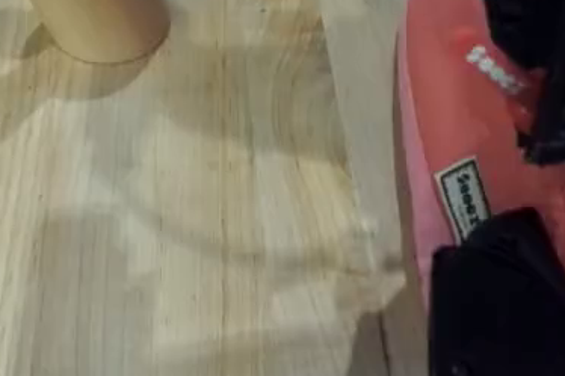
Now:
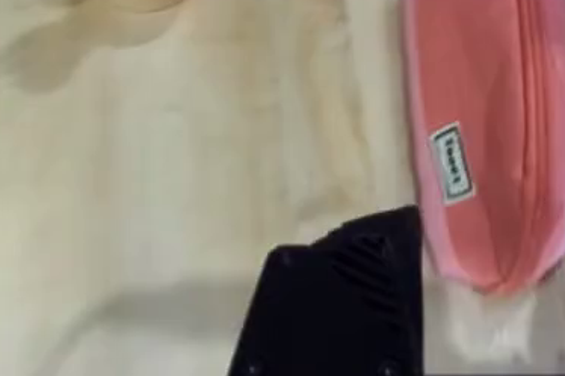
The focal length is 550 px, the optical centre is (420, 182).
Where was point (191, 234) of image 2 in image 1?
[146, 306]
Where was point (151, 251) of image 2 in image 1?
[97, 327]
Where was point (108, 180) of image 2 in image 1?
[49, 245]
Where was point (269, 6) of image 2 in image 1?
[245, 57]
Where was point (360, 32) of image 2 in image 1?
[343, 82]
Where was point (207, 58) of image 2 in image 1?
[175, 109]
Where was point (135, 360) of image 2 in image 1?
out of view
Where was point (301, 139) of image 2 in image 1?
[279, 193]
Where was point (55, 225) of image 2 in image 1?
out of view
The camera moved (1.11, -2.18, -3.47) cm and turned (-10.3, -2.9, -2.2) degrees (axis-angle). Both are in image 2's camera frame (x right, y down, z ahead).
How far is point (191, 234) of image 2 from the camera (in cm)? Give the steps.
Same point in image 1: (146, 306)
Lens distortion: small
With the camera's turn undone = (146, 306) rotated by (10.3, 2.9, 2.2) degrees = (183, 194)
Disparity in y = 194 − 234 = -40 px
Pixels from centre = 194 − 182 = 12 px
Depth = (focal length × move down − pixels from centre × move ahead) / disparity = (550 × (-2.18) − 12 × (-3.47)) / (-40) = (-1199 − (-41.64)) / (-40) = -1157.36 / (-40) = 28.9 cm
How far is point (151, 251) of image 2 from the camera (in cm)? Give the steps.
Same point in image 1: (97, 327)
Lens distortion: small
With the camera's turn undone = (97, 327) rotated by (10.3, 2.9, 2.2) degrees = (139, 211)
Disparity in y = 211 − 251 = -40 px
Pixels from centre = 211 − 182 = 29 px
Depth = (focal length × move down − pixels from centre × move ahead) / disparity = (550 × (-2.18) − 29 × (-3.47)) / (-40) = (-1199 − (-100.63)) / (-40) = -1098.37 / (-40) = 27.5 cm
